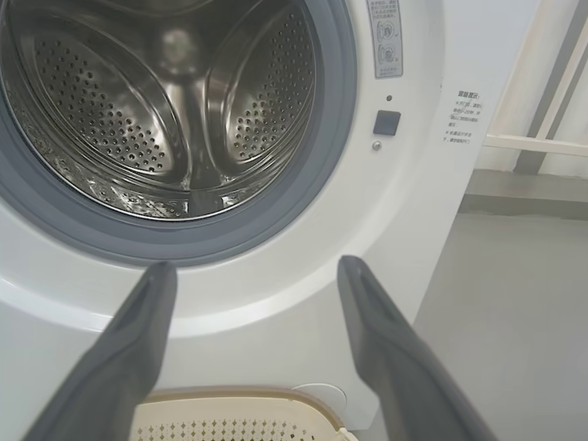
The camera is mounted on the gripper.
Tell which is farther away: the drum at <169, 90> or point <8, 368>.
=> drum at <169, 90>
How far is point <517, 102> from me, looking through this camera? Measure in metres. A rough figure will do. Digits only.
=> 1.44
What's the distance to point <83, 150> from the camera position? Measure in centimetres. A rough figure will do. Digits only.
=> 66
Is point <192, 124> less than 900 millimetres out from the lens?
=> yes
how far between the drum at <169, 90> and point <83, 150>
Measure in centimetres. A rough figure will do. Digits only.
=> 18
